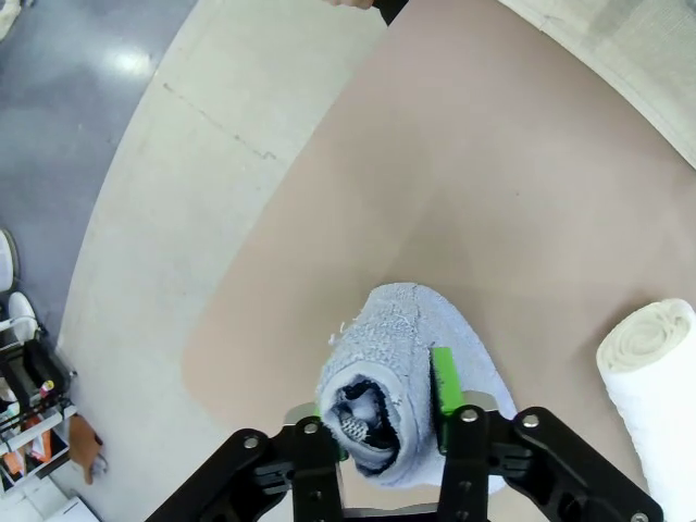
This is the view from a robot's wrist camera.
**From this vantage point, how far off is point (97,176)? I need it in metres. Round it.**
1.49

**From point (591,215), how far is point (83,285)? I need it in metres. Round it.**
2.03

**What's the z-distance of point (409,281) from the camera? I need it in metres. Round it.**
0.29

